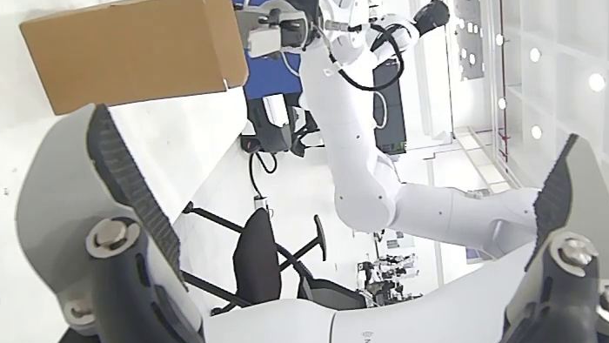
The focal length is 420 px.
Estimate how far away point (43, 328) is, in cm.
30.5
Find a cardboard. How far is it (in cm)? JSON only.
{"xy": [155, 47], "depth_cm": 34.0}
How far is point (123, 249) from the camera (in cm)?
7.2
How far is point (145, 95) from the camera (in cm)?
35.5
